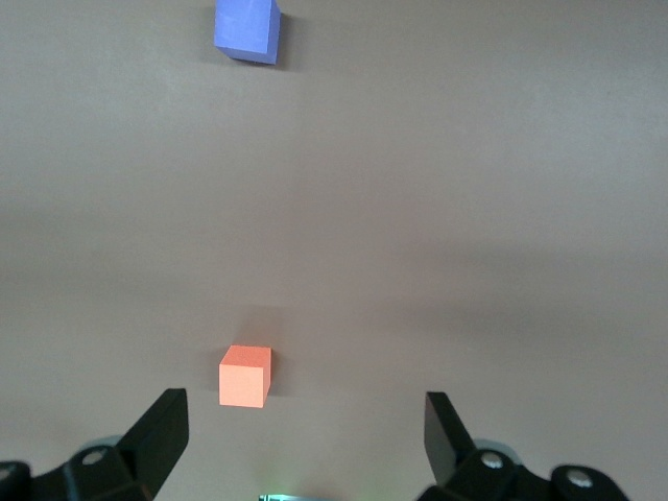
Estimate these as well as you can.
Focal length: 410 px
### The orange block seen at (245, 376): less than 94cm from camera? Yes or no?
Yes.

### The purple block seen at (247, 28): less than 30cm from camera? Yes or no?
No.

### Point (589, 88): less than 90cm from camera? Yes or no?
Yes.

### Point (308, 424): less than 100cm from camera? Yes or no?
Yes.

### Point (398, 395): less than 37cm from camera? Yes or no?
No.

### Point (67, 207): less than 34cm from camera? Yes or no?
No.

